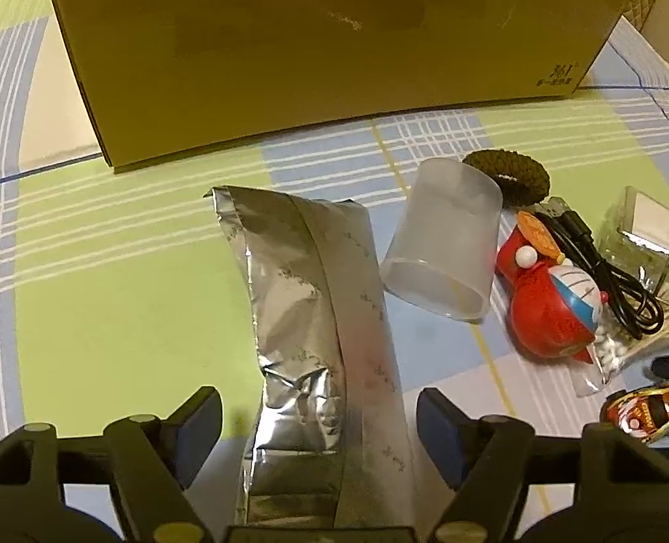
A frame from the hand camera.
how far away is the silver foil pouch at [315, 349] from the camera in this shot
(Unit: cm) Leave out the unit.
12.6
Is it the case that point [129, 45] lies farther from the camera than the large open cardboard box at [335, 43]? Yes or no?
no
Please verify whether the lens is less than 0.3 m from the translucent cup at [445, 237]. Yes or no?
yes
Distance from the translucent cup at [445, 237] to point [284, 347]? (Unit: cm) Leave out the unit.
11.8
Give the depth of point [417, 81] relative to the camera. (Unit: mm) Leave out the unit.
265
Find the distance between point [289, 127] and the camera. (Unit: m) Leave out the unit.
0.265
